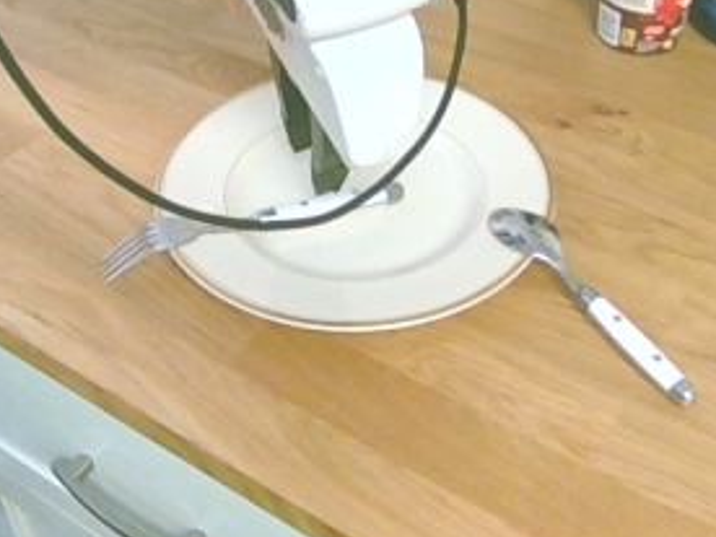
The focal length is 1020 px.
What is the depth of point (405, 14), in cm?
46.8
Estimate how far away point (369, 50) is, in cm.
46.0
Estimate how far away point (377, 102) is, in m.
0.47
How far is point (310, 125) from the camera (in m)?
0.58
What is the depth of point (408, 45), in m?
0.47
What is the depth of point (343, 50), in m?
0.46
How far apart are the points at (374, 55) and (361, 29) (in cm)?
1.3
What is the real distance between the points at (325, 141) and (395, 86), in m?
0.11
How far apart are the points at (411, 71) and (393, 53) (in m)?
0.01
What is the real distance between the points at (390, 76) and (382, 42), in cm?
1.6
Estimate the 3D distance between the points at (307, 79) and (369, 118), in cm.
5.9
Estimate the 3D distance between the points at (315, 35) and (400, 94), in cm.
5.4
